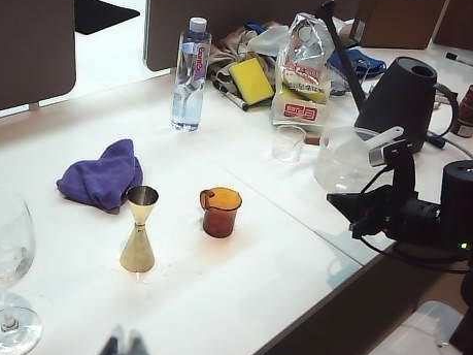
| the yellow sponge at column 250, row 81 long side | 104 mm |
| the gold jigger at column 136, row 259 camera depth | 674 mm |
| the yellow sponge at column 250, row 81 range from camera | 1117 mm |
